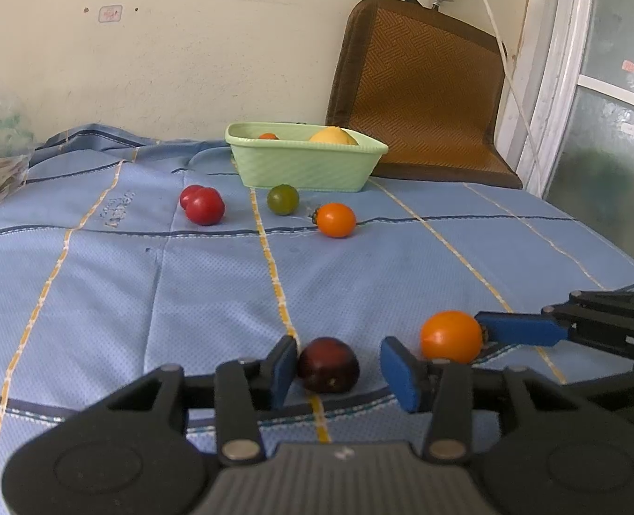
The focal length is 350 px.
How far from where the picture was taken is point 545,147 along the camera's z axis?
552mm

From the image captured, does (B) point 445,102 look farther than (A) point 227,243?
Yes

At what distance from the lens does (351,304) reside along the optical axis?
0.660 feet

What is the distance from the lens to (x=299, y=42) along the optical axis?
0.438 metres

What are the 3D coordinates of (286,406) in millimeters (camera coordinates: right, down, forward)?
(-14, 63, 138)

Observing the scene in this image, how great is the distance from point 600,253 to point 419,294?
0.311 metres

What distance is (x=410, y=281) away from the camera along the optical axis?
23.0 centimetres

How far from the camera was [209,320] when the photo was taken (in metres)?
0.177

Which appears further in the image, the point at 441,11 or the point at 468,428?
the point at 441,11

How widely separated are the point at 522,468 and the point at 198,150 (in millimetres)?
493

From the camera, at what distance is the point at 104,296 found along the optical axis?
0.177 m

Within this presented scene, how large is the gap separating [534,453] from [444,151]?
58.6 centimetres

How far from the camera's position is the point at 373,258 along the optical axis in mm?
249

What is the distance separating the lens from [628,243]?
1.401 ft

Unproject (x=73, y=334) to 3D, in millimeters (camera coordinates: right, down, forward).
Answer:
(-130, 40, 148)

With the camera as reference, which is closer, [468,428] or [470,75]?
[468,428]

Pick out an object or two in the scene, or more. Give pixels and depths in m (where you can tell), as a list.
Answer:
- green basket (305, 167): 0.335 m
- yellow fruit (333, 136)
- blue cloth (101, 298): 0.175 m
- dark purple tomato (328, 365): 0.140 m
- green tomato (282, 199): 0.286 m

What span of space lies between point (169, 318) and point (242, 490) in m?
0.143
